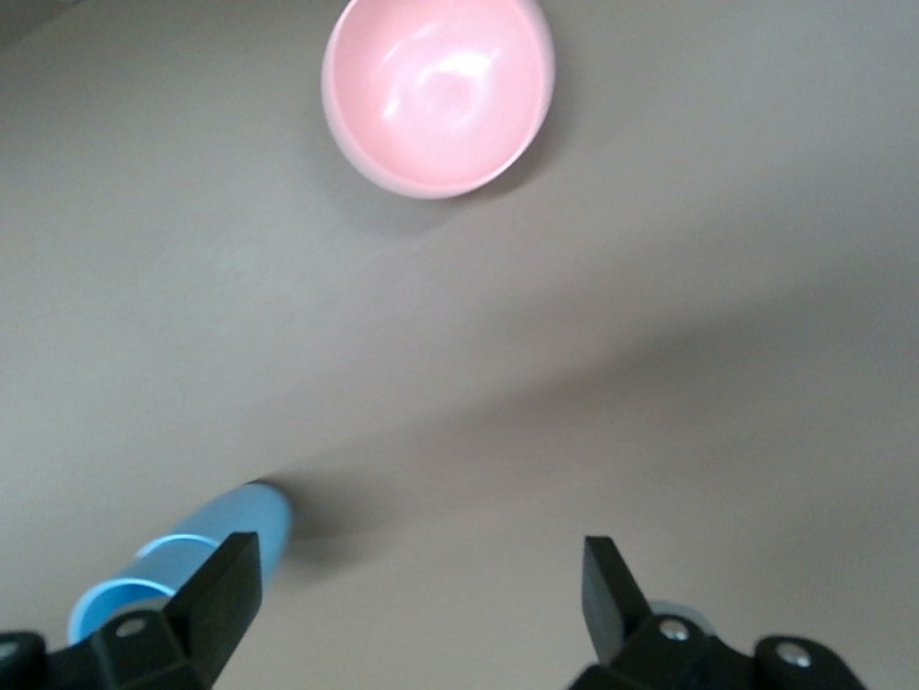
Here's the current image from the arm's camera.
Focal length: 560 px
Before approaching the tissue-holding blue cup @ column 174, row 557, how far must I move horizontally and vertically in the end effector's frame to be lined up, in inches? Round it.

6 to the left / 3 down

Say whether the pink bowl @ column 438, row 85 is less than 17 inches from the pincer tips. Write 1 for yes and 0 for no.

1

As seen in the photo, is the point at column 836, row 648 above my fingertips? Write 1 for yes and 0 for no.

0

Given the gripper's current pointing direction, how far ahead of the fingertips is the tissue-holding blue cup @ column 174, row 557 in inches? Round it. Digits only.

6

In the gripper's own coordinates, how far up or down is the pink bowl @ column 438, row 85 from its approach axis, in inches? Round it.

8 up

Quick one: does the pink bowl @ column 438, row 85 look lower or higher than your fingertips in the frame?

higher

